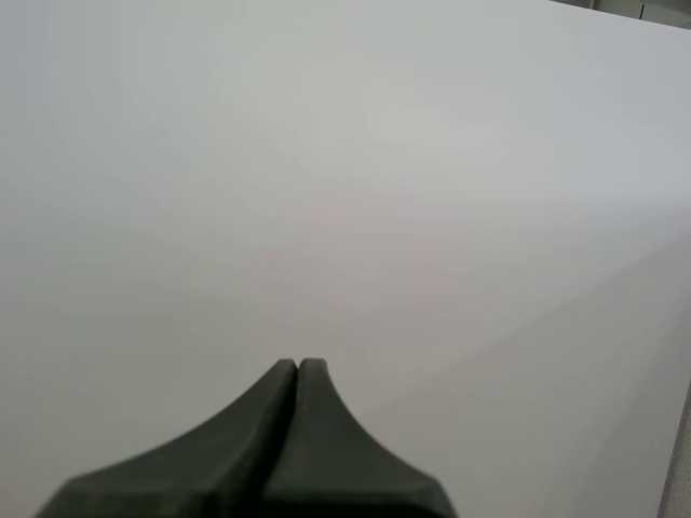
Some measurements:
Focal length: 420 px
Query: For this image, determine the depth of the spot at pixel column 273, row 345.
(1) 391 mm (2) 1467 mm (3) 758 mm
Result: (1)
Query: I need the actual distance from the spot at pixel column 637, row 418 to the spot at pixel column 618, row 227, not the on-screen one.
(1) 716 mm (2) 378 mm (3) 105 mm (4) 199 mm
Result: (4)
Query: how about the spot at pixel column 246, row 379, is it farther than 200 mm from the camera
(1) Yes (2) No
Result: (1)
Query: Depth to the spot at pixel column 637, row 418, please.
(1) 860 mm (2) 104 mm (3) 426 mm (4) 211 mm
Result: (3)
